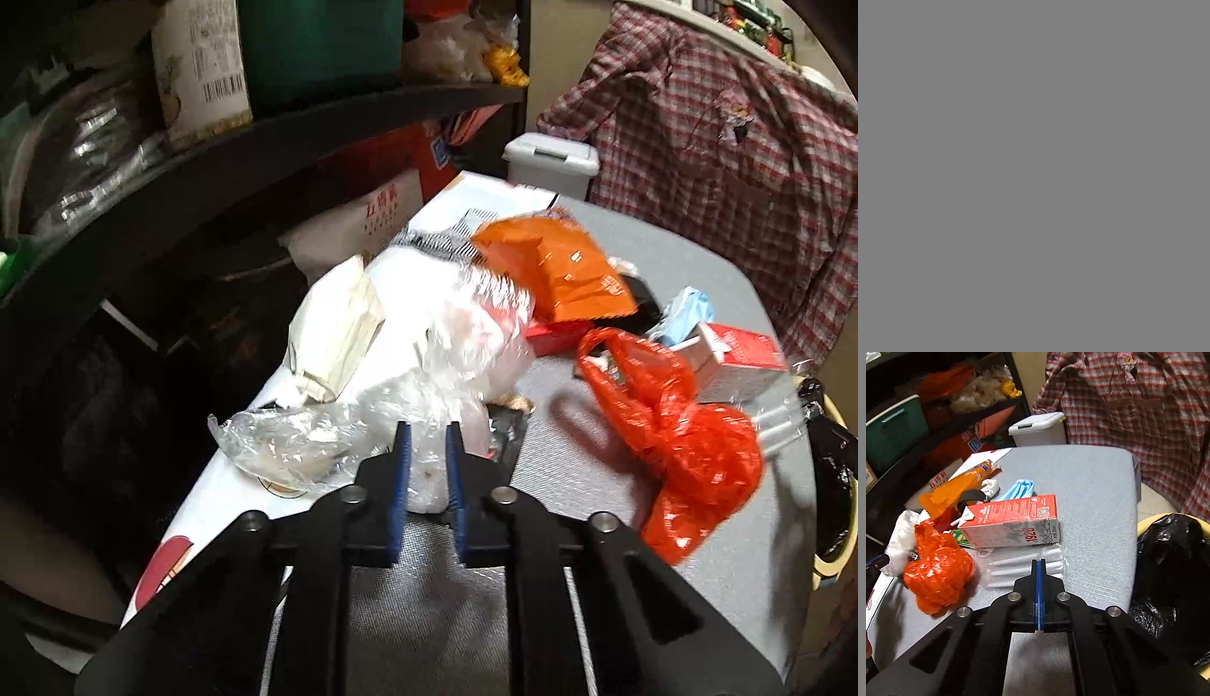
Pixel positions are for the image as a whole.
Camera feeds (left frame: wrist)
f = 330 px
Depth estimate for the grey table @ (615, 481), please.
0.159 m
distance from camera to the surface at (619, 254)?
0.329 m
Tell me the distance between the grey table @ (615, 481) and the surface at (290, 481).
0.181 m
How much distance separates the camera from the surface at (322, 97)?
0.209 m
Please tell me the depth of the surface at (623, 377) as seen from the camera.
0.162 m
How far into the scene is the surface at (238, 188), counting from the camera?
0.150 m
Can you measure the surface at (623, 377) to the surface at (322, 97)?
0.308 m
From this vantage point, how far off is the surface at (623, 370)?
0.160 m
